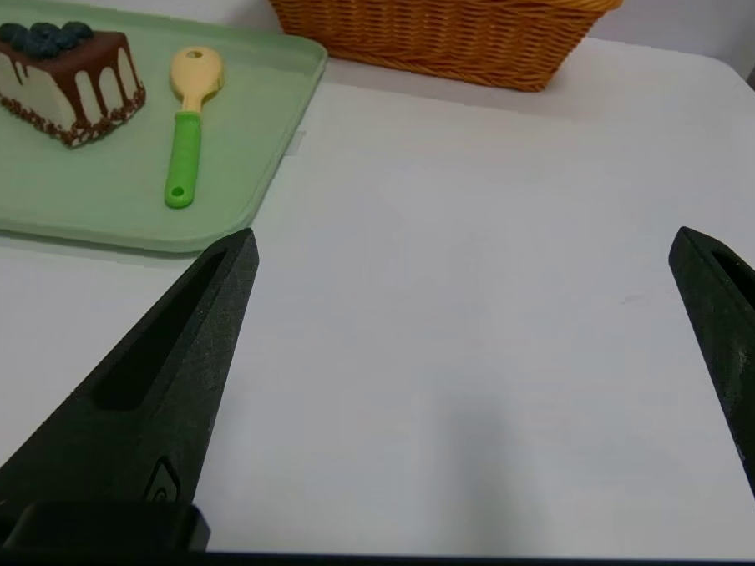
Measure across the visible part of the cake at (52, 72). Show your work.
Actual size ≈ 6.3 cm
Edge pixels: (51, 23), (54, 136)
Apparent size = √((54 - 51)² + (136 - 23)²) = 113 px
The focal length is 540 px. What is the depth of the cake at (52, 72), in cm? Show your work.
Distance from the camera = focal length × actual size / apparent size = 540 × 6.3 / 113 = 30.1 cm
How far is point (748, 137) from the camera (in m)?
0.430
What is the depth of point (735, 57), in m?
0.573
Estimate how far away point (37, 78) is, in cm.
28.3
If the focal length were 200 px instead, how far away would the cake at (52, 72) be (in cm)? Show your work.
Distance from the camera = focal length × actual size / apparent size = 200 × 6.3 / 113 = 11.2 cm
